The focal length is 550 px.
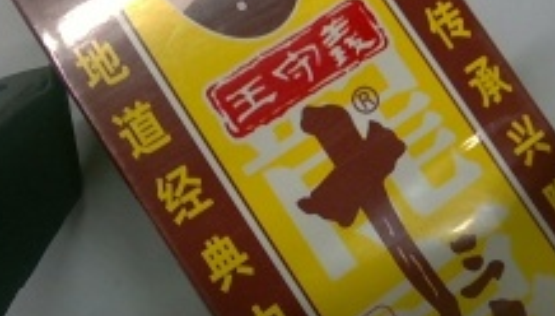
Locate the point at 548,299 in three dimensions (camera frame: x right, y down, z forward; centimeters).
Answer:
(4.0, 2.1, 8.1)

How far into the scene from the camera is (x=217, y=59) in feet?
0.263

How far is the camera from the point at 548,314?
81 millimetres

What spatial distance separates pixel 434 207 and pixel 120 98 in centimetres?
4.8

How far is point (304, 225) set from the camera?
0.259 feet

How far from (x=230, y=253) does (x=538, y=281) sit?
4.5 cm

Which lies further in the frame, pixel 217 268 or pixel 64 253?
pixel 64 253

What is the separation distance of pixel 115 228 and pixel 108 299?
1.2 centimetres

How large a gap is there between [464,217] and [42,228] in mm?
60

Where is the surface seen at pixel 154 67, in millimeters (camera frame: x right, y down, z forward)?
(-18, -13, 79)

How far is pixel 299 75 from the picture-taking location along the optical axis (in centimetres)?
8.1

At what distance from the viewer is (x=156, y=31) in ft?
0.261

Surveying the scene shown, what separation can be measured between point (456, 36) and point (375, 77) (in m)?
0.015

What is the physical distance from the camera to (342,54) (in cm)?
8.2

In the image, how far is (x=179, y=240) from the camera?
7.7 centimetres

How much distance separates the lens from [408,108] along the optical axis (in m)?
0.082

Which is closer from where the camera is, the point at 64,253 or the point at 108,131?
the point at 108,131

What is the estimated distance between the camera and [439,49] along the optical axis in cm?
8.4

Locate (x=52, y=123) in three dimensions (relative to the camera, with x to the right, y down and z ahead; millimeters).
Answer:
(-32, -5, 79)
